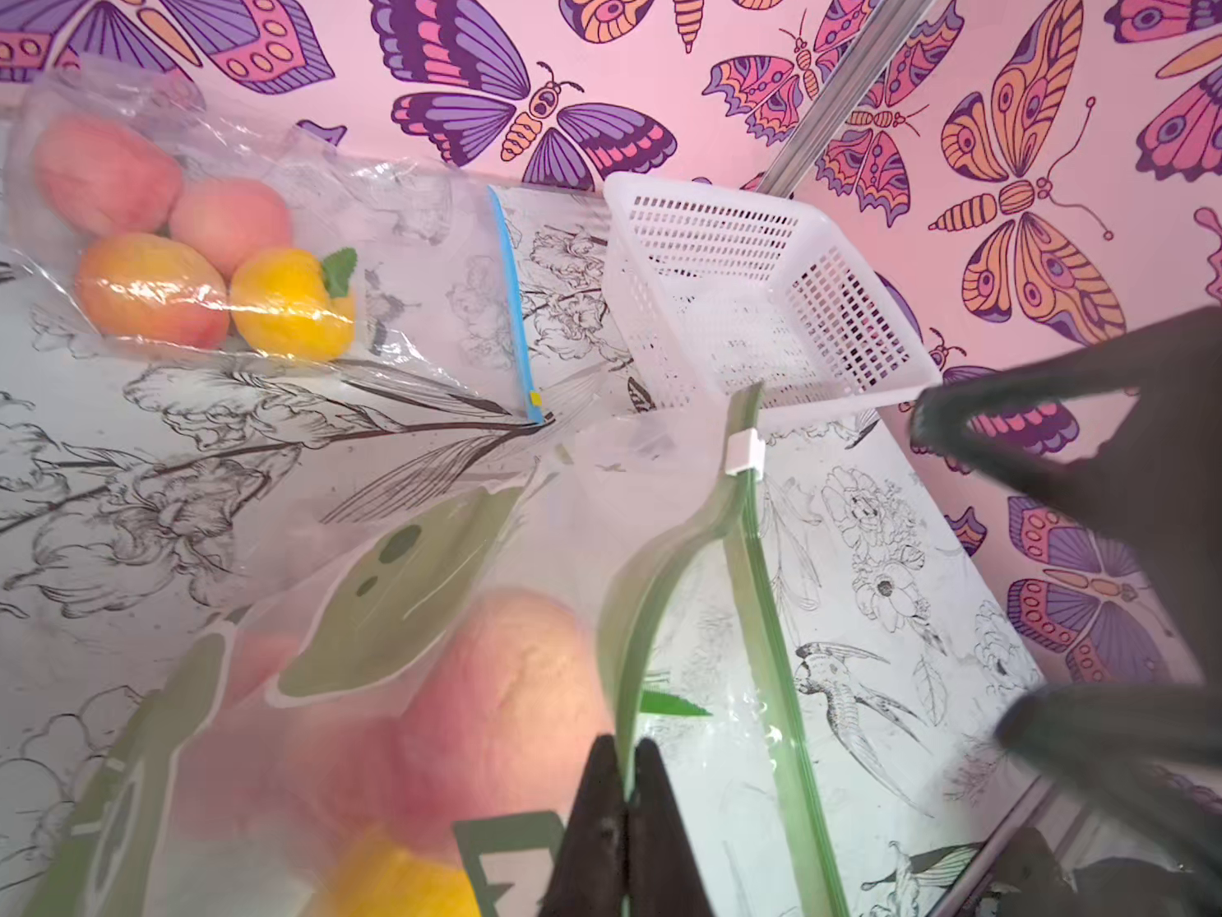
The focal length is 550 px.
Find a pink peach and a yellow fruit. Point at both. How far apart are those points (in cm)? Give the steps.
Pink peach: at (108, 179), depth ~ 32.2 cm
Yellow fruit: at (294, 323), depth ~ 34.5 cm
Offset across the image ~ 12.1 cm
Depth offset = 34.5 - 32.2 = 2.3 cm
Straight-line distance = sqrt(offset across the image**2 + depth offset**2) = sqrt(12.1**2 + 2.3**2) = 12.3 cm
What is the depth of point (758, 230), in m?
0.64
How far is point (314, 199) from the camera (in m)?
0.47
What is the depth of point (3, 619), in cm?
26.2
